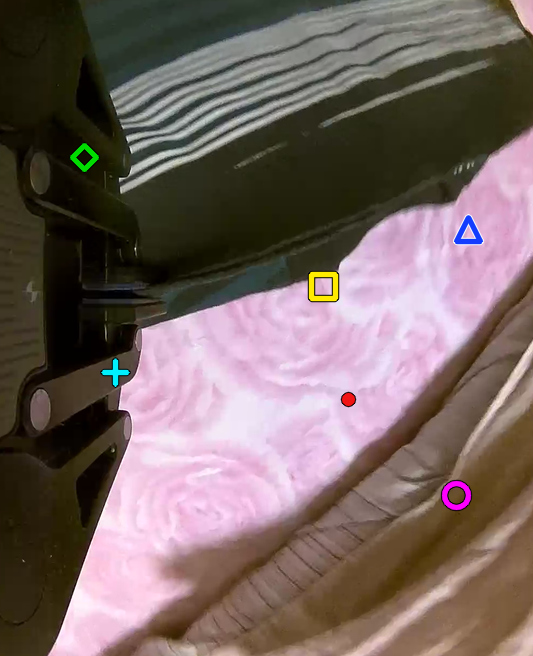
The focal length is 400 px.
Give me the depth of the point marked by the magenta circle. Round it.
about 21 centimetres
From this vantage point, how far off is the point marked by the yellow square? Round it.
about 21 centimetres
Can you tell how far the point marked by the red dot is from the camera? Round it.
about 23 centimetres
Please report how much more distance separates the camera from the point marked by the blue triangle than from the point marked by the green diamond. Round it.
about 17 centimetres
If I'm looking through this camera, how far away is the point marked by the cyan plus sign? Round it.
about 8 centimetres
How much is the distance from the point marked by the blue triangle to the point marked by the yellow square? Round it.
about 12 centimetres
